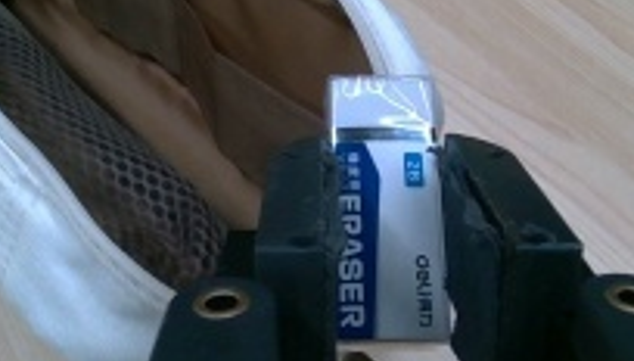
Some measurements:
Find the depth of the eraser located at (386, 222). In mm, please.

Around 100mm.

Give me the depth of the surface at (557, 191). In mm, please.

Around 257mm.

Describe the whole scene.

A black gripper holds a wrapped white and blue eraser upright between its two jaws. Behind it is an open bag or pouch with a white edge, a brown lining and dark mesh. They are over a pale surface with a wood-grain look.

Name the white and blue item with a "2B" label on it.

A wrapped eraser

Need depth of the surface at (529, 135) from the camera. In mm, please.

Around 271mm.

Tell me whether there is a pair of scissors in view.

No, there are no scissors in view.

